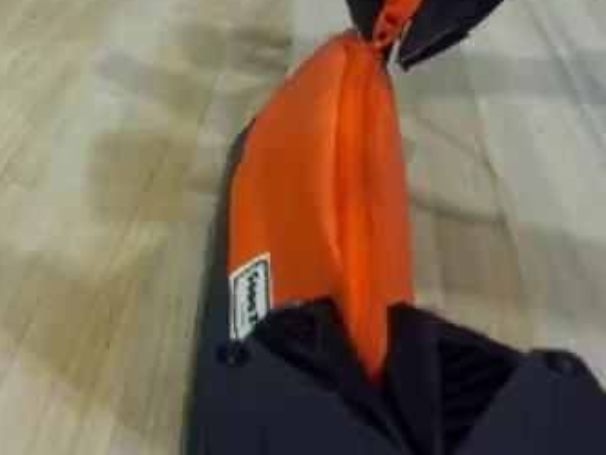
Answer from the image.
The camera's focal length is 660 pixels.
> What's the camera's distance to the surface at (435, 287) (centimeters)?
34
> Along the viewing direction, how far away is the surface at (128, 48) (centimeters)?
44
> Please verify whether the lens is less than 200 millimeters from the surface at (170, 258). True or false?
false
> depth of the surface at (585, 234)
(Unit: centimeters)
42
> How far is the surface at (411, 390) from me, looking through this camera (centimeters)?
14
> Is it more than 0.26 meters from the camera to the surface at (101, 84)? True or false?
true
